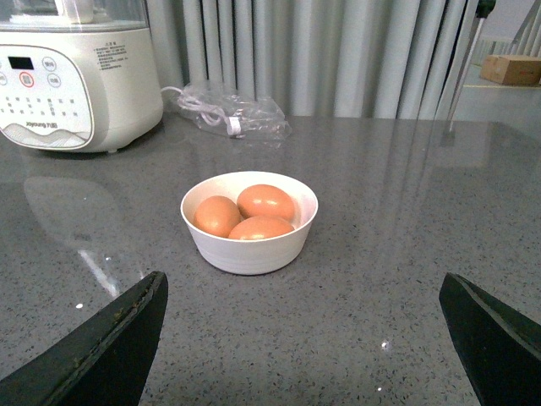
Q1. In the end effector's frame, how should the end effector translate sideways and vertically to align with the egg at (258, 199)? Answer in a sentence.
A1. Aligning the claw with the egg at (258, 199) in the tool frame takes 2.1 cm left and 8.2 cm down.

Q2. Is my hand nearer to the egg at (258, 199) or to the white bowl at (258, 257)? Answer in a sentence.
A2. The white bowl is nearer.

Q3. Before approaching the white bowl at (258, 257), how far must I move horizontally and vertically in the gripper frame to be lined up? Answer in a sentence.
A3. Move the gripper 1.8 cm left and 9.3 cm down.

